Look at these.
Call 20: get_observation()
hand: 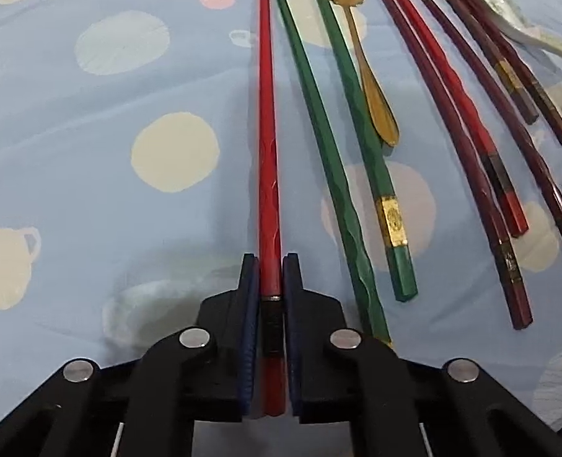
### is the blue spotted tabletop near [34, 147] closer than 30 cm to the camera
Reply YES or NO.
YES.

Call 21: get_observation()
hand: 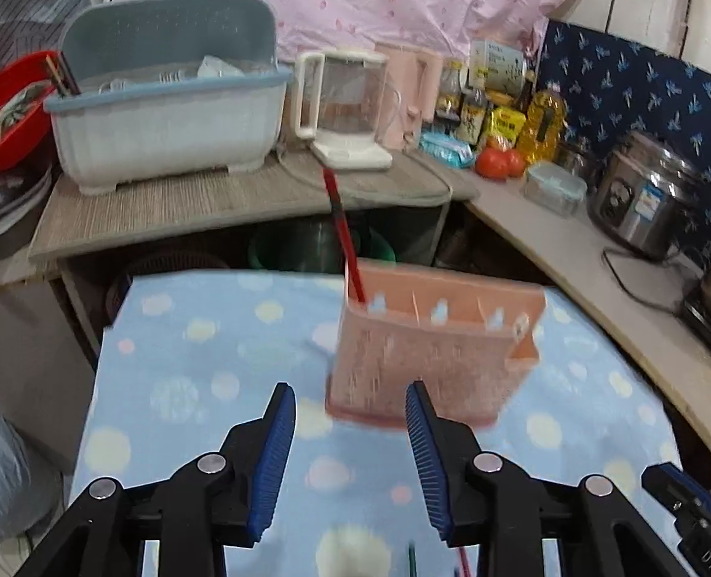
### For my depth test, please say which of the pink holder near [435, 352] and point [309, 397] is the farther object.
point [309, 397]

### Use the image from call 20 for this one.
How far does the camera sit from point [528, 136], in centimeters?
16.2

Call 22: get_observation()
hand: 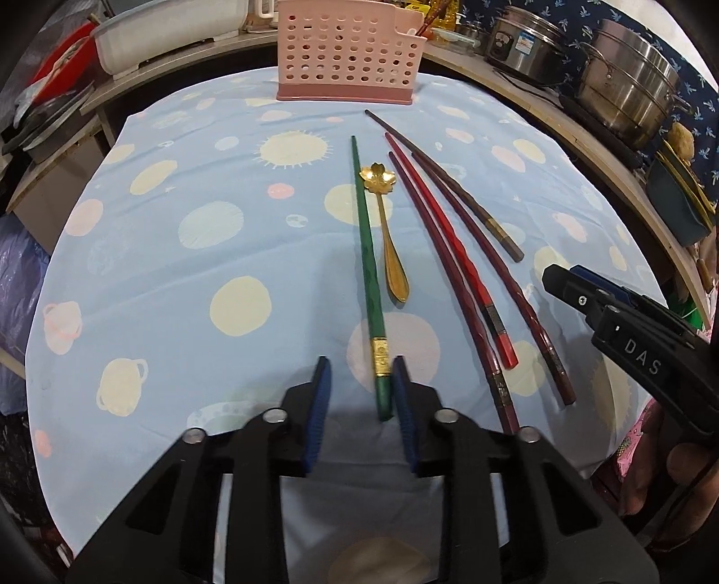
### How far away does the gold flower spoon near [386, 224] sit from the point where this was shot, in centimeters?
18.2

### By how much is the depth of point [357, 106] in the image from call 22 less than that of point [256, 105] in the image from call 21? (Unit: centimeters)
24.5

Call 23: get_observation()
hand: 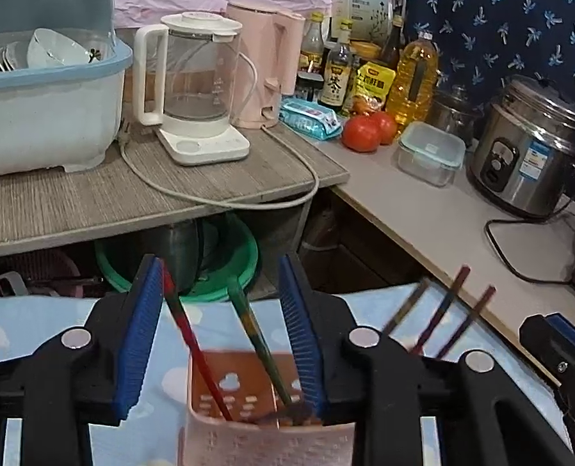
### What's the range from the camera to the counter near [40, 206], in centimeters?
45.5

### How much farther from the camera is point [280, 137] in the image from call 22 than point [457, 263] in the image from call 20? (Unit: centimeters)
8.5

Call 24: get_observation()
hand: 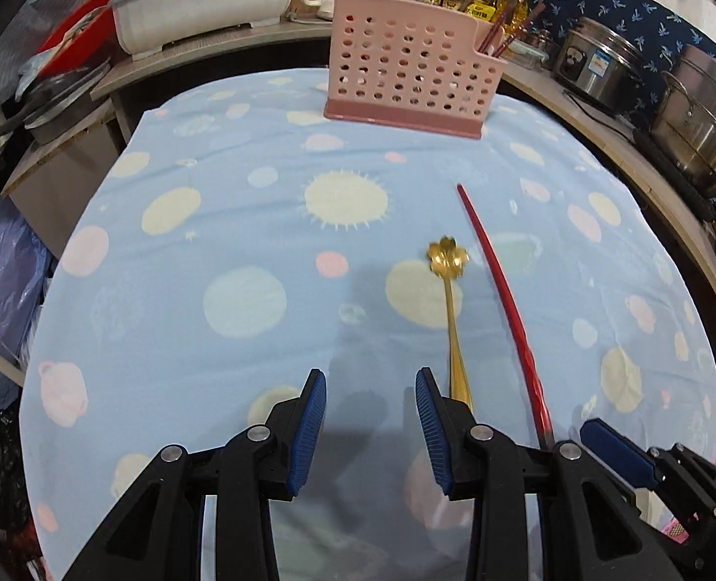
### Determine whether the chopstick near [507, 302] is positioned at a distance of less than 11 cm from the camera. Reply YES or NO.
NO.

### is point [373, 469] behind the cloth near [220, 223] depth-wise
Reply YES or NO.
NO.

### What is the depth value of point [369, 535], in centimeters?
10.3

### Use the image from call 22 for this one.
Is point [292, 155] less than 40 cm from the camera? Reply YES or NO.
YES.

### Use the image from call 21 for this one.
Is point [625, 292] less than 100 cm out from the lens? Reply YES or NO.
YES.

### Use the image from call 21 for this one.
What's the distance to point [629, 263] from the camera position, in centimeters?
67.8

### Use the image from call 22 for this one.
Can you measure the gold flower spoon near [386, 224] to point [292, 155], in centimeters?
11.0

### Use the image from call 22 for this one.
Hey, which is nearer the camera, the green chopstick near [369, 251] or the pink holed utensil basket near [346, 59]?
green chopstick

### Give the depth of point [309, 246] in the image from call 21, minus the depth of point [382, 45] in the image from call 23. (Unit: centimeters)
-33.1

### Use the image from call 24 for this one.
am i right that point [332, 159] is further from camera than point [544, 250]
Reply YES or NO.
YES.

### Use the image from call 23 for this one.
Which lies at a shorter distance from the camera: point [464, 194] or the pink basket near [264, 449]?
pink basket near [264, 449]

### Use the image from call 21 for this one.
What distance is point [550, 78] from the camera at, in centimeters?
104.2

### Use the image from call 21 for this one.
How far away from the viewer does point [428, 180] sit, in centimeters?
71.4

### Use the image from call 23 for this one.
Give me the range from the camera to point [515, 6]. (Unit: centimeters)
81.6

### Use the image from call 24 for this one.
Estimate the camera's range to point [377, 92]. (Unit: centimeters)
26.8

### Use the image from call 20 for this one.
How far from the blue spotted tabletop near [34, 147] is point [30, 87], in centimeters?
3.7

